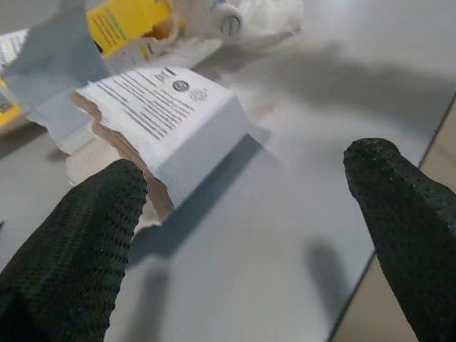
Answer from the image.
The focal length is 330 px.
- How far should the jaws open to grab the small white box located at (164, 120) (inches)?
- It's about 3.0 in across.
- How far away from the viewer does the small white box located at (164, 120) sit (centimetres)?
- 17.8 cm or so.
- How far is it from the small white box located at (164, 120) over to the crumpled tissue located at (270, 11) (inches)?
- Around 7.5 in.
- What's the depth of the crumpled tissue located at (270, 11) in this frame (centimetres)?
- The camera is 30.8 cm from the crumpled tissue located at (270, 11).
